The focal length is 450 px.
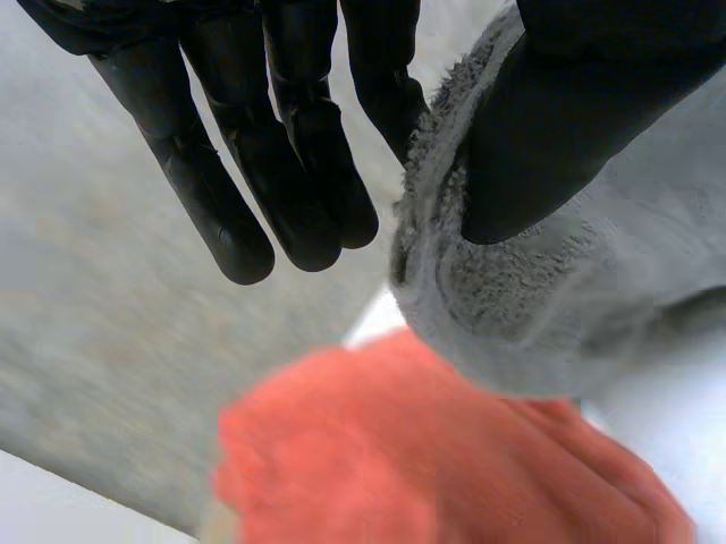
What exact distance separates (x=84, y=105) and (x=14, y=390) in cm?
38.1

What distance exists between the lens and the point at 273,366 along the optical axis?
0.699 metres

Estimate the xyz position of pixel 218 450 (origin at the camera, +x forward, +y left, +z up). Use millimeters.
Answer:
(679, 223, -268)

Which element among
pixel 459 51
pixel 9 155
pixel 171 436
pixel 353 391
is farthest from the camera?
pixel 459 51

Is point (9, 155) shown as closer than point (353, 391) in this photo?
No

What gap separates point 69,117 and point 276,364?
0.440 metres

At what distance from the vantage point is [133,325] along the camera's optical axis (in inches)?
24.35

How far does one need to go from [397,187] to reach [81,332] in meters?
0.517

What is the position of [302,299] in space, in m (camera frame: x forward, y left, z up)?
(0.706, 0.098, -0.038)

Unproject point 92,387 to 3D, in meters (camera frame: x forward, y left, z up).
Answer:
(0.606, 0.373, -0.153)

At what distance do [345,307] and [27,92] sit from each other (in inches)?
20.23

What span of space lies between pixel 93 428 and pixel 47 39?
51.4 cm

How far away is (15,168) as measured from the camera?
0.551 m

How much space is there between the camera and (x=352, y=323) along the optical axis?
0.742m

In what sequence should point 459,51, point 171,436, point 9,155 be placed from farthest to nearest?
point 459,51 → point 171,436 → point 9,155

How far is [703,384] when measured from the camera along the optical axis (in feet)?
0.936

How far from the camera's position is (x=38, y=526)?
0.525 m

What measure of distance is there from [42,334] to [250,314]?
10.56 inches

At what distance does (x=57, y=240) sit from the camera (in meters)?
0.575

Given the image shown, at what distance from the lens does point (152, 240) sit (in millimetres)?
618

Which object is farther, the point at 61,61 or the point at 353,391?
the point at 61,61

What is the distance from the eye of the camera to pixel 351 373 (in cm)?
33.3

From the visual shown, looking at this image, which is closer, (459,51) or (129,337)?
(129,337)
